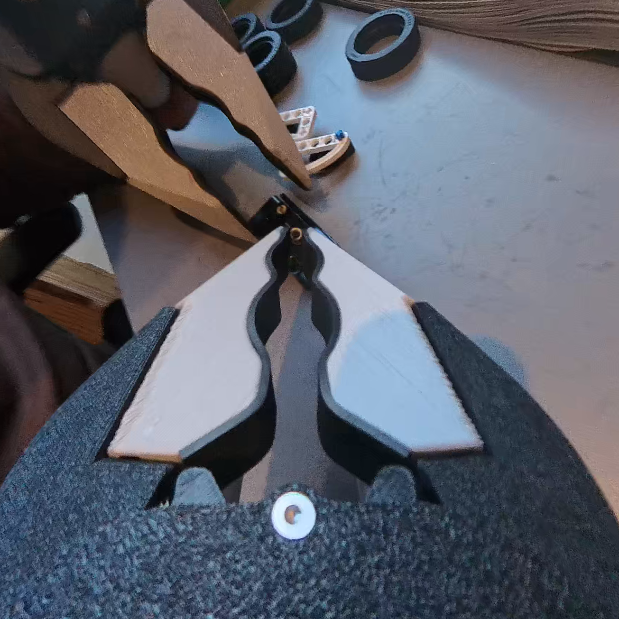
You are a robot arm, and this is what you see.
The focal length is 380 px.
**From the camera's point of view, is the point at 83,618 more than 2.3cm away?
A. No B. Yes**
B

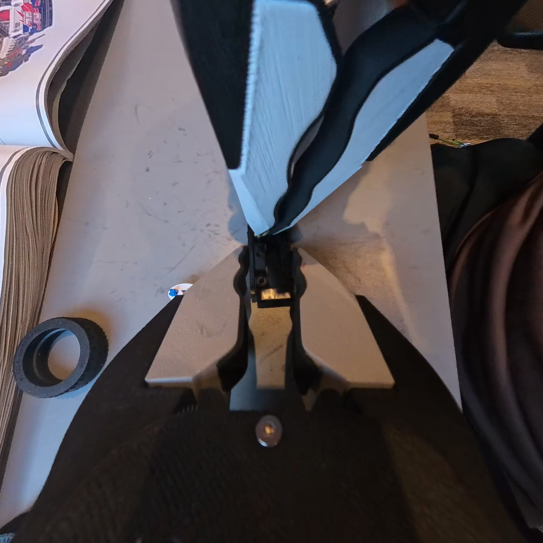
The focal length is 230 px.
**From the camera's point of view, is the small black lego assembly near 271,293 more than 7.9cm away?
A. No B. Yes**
B

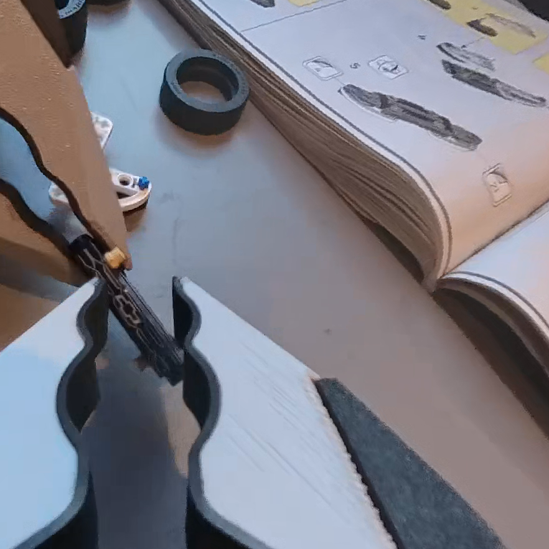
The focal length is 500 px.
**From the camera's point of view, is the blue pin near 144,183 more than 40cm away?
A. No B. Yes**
A

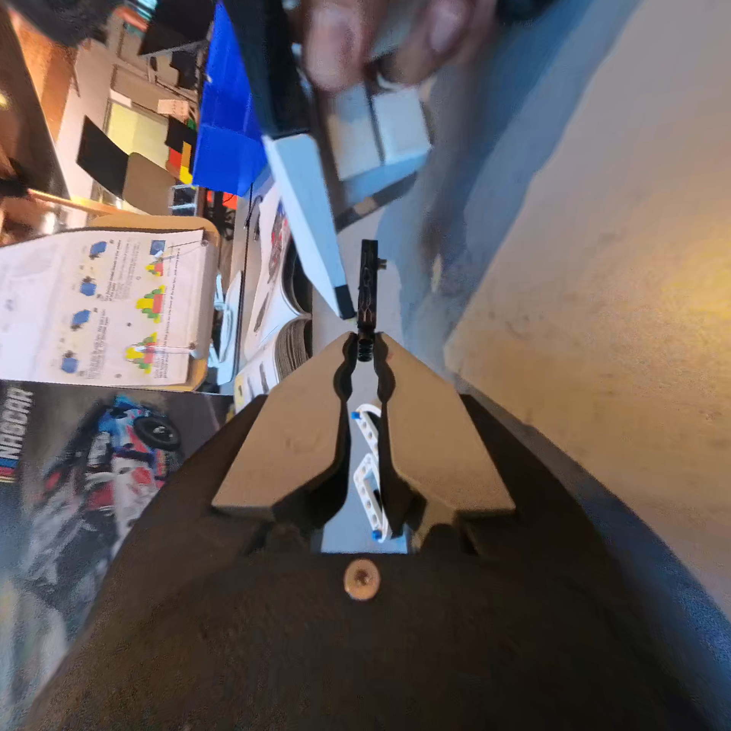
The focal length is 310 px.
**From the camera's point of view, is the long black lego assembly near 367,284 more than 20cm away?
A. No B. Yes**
A

